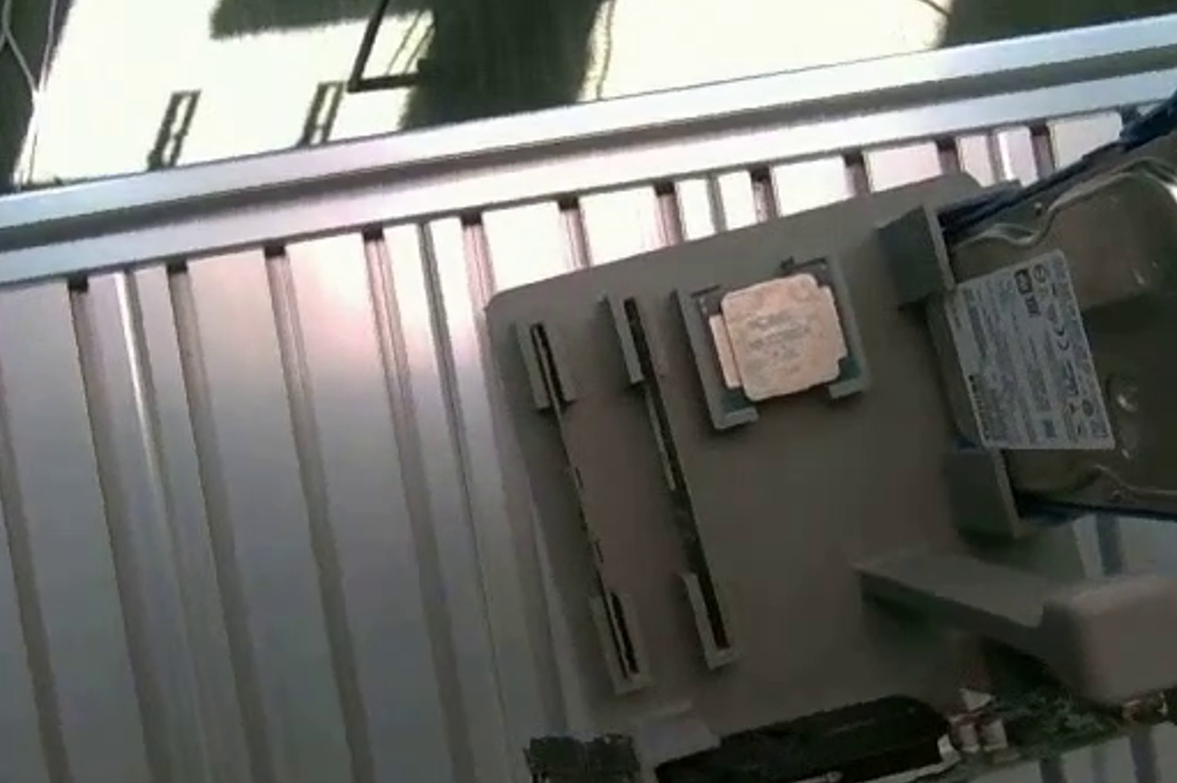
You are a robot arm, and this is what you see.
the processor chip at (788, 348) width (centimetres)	4.3
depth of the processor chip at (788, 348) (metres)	0.349
